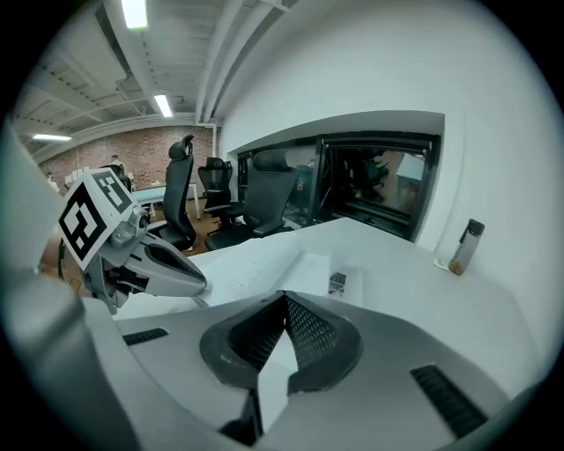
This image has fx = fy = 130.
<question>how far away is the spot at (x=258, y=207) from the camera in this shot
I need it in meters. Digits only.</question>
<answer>1.171</answer>
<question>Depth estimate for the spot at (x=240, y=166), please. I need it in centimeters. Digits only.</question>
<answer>292.0</answer>
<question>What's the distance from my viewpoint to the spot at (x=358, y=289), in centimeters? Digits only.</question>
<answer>24.2</answer>
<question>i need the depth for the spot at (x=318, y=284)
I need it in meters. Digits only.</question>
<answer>0.240</answer>
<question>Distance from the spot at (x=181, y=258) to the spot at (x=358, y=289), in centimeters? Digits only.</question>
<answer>32.2</answer>
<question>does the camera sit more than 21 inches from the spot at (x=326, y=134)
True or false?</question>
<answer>true</answer>
